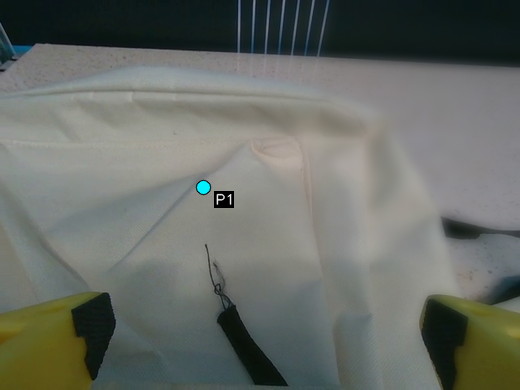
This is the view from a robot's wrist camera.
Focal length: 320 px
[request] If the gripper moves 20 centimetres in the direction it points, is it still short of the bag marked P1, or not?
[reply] No
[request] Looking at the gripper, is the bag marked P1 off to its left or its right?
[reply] Left
